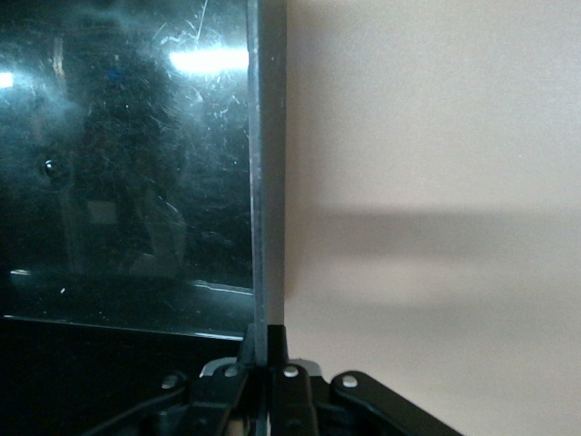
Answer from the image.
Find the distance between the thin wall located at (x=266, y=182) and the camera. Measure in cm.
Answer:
Approx. 12.7 centimetres
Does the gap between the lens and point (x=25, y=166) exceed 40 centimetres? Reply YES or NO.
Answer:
NO
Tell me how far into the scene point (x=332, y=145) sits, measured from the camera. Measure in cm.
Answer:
Approx. 22.3 centimetres
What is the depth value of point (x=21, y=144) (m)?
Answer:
Approx. 0.230 metres
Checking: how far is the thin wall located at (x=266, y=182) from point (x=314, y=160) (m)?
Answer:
Approx. 0.105 metres
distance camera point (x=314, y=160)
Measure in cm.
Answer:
Approx. 22.6 centimetres
